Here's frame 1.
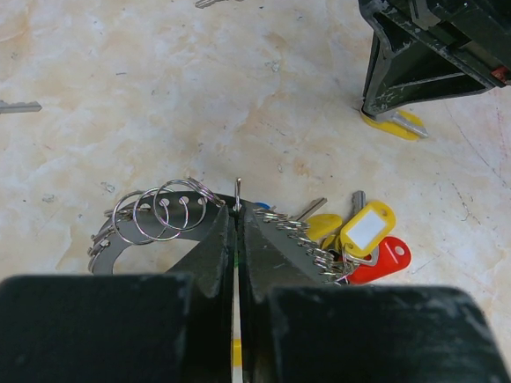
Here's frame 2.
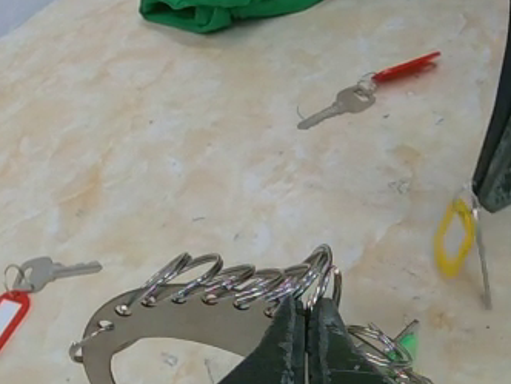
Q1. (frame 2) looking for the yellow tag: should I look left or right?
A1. Right.

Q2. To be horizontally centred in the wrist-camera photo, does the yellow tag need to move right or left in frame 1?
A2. Left.

